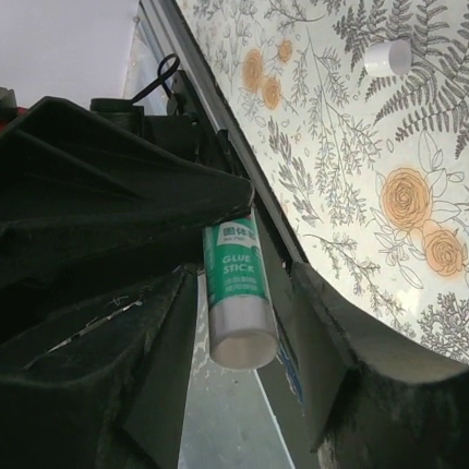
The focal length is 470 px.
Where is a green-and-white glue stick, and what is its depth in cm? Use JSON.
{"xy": [243, 327], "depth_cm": 12.6}
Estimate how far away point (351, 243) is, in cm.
34.1
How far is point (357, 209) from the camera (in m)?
0.333
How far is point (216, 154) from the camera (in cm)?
50.5
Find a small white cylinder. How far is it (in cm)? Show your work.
Position in the image: (387, 57)
Opposite edges: (365, 62), (412, 56)
Size in the image = √((412 − 365)² + (62 − 56)²) = 47 px
Actual size ≈ 2.8 cm
Depth = focal length × actual size / size in the image = 470 × 2.8 / 47 = 28.0 cm
